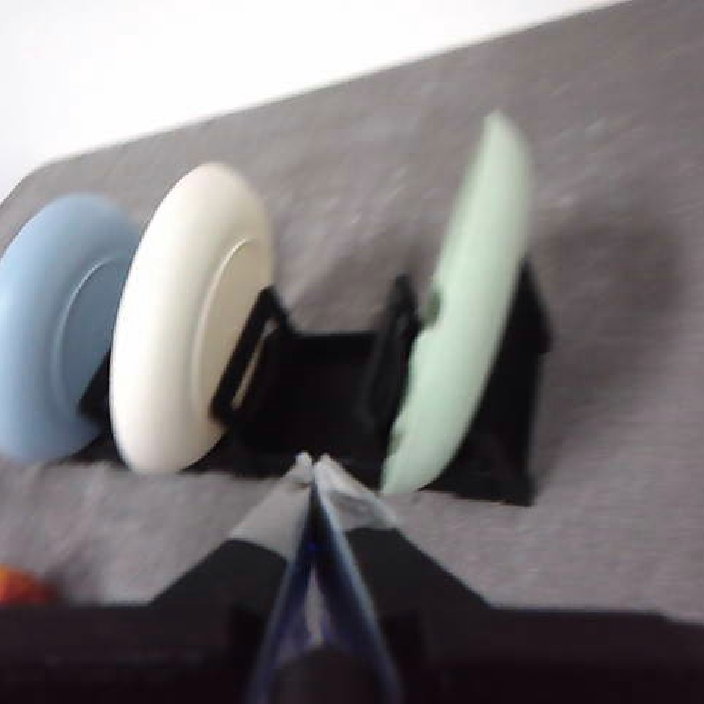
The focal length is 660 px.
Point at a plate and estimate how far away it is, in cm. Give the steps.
Location: (55, 292)
Endpoints: (22, 461), (75, 194)
Size in pixels = sqrt((75 - 22)^2 + (461 - 194)^2) = 272 px
Physical size ≈ 18.2 cm
Depth = focal length * physical size / size in pixels = 660 * 18.2 / 272 = 44.2 cm
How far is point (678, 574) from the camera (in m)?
0.305
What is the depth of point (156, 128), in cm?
91.8
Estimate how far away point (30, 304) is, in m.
0.398
